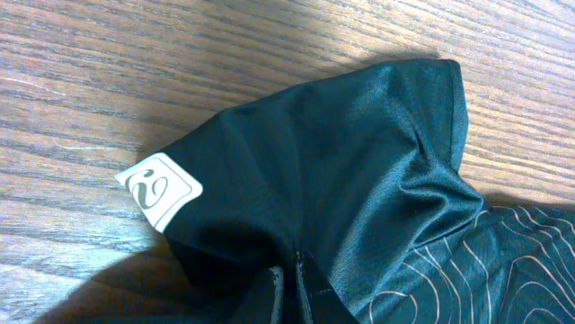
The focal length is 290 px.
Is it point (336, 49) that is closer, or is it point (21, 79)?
point (21, 79)

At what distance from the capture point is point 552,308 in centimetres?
19.2

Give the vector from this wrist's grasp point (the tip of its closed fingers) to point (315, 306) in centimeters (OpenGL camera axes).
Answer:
(0.6, 0.4, 3.6)

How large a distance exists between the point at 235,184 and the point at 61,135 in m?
0.073

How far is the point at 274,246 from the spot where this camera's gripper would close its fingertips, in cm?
3.8

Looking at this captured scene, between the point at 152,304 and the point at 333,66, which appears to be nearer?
the point at 152,304

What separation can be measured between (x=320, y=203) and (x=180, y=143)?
0.070m

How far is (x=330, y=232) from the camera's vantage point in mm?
141

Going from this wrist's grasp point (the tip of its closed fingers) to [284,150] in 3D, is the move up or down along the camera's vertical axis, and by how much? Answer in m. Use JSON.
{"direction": "up", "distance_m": 0.039}

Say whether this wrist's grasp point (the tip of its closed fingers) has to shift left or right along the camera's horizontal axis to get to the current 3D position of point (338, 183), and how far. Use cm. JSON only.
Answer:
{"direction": "right", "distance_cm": 2.5}

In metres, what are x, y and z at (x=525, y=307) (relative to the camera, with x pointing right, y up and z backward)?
(0.152, -0.093, -0.186)

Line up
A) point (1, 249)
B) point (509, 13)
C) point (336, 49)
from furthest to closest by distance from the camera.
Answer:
point (509, 13) > point (336, 49) > point (1, 249)

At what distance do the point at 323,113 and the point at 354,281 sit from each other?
83mm

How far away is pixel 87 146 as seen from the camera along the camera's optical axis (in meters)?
0.119

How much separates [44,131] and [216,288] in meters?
0.097

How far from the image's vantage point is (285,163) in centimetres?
13.9

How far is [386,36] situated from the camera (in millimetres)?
159

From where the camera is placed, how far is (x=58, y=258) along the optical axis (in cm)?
11.7

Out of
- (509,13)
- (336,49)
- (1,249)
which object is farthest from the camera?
(509,13)

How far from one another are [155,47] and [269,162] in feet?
0.233

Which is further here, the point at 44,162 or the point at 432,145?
the point at 432,145

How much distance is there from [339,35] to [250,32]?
4.7 centimetres

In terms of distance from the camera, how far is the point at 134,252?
125 mm

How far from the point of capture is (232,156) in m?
0.133

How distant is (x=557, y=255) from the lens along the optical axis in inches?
7.58

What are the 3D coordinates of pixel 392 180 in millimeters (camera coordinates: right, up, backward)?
(51, -9, -146)

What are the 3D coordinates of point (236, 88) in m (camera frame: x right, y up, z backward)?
(-0.025, 0.035, -0.136)
